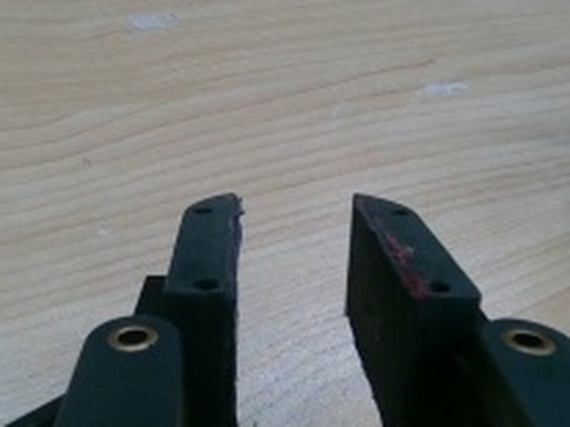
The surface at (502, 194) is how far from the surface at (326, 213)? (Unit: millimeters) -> 65
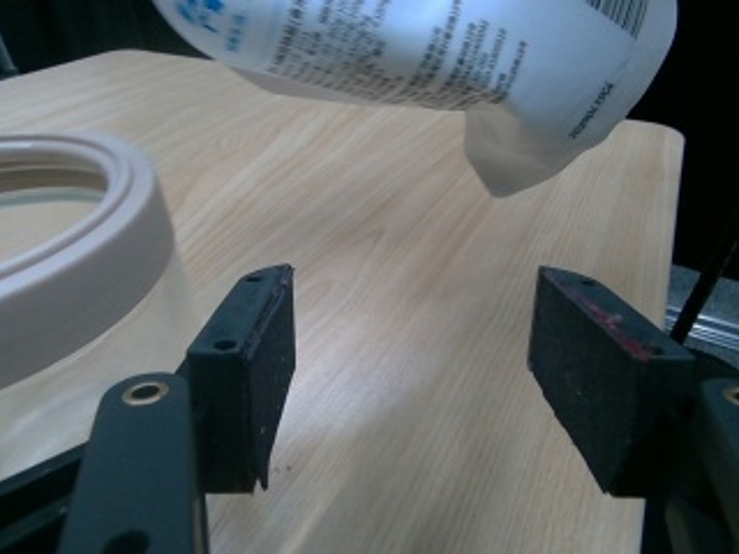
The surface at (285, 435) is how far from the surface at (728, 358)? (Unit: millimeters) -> 1179
